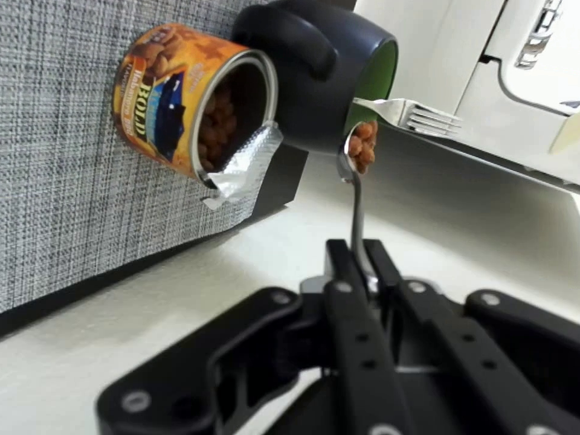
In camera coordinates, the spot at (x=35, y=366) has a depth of 25.0 cm.
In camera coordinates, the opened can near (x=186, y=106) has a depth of 22.6 cm.
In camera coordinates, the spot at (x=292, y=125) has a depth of 28.6 cm.
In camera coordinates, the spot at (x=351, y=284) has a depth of 13.0 cm.
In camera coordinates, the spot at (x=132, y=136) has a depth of 25.4 cm.
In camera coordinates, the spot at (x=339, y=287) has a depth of 12.8 cm.
